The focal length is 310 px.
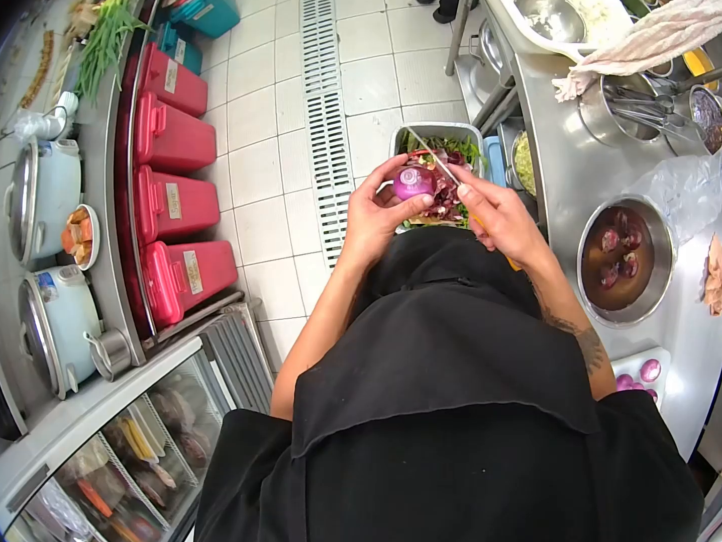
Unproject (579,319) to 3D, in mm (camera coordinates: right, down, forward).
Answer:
(264, 57, 308)

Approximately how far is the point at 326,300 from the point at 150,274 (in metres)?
0.998

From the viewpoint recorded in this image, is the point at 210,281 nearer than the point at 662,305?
No

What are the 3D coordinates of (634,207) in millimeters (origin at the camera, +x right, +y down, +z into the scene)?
(460, -122, 372)

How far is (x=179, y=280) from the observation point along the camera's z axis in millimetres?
1031

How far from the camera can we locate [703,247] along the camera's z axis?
40.1 centimetres

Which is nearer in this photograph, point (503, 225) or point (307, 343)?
point (503, 225)

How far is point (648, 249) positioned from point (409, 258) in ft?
1.627

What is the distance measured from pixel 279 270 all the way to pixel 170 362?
2.441 ft

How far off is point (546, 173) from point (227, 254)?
1468 mm

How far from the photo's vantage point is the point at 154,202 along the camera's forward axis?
3.272 ft

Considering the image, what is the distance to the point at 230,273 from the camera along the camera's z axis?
1.494 m

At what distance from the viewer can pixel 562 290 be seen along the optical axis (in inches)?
12.12

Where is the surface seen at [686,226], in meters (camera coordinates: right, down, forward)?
(0.629, -0.107, 0.350)

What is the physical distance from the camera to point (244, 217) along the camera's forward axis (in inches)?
60.29

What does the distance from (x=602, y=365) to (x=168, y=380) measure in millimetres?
1360

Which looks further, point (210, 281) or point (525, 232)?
point (210, 281)

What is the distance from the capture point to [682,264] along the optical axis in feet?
1.419

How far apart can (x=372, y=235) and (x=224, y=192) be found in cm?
143.6

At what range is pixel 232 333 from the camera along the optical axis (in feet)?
4.225

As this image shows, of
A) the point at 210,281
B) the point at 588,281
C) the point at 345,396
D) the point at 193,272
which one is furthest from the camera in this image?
the point at 210,281

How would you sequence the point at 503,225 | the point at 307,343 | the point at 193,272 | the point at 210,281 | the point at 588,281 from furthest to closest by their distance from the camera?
1. the point at 210,281
2. the point at 193,272
3. the point at 588,281
4. the point at 307,343
5. the point at 503,225

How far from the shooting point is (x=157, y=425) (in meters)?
0.802
